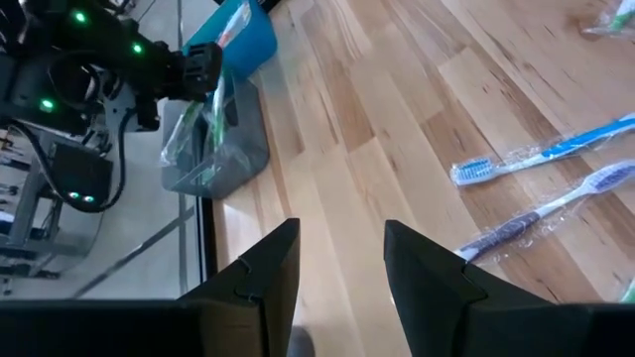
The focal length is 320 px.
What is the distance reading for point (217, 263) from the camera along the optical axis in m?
0.453

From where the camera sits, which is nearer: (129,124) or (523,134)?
(523,134)

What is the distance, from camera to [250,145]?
0.439 m

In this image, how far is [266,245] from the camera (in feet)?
0.271

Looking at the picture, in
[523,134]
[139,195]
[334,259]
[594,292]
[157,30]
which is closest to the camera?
[594,292]

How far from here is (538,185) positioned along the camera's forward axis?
25.0cm

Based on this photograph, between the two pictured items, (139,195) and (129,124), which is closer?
(129,124)

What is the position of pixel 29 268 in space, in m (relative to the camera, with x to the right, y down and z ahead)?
(-2.693, 0.806, 2.945)

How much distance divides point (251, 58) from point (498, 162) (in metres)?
0.422

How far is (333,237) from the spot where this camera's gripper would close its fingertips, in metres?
0.245

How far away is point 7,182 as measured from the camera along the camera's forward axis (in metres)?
2.861

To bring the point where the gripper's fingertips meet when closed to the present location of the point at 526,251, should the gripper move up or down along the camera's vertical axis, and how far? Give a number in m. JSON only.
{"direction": "down", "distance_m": 0.034}

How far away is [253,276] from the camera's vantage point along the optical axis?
6.6 centimetres

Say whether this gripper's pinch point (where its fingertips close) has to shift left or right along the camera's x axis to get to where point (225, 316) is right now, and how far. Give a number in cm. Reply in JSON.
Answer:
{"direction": "left", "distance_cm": 2.2}

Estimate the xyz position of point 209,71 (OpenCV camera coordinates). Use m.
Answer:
(-0.123, -0.123, 0.359)

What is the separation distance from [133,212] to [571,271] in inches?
120.04

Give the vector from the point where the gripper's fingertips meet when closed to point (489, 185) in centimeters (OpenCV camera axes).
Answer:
(13.4, -1.5, 16.2)

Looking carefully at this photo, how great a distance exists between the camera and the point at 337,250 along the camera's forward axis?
343 millimetres

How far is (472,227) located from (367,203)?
0.106 metres

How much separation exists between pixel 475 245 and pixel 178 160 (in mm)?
443

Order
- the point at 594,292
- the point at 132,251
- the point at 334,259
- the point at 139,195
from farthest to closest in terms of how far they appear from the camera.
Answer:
the point at 139,195
the point at 132,251
the point at 334,259
the point at 594,292

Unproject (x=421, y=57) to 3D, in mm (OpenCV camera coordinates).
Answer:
(114, -140, 360)

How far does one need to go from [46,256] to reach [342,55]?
3.637m

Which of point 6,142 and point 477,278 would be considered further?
point 6,142

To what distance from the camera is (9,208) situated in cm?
275.9

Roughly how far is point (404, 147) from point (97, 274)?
3.209m

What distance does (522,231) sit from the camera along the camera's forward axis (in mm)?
245
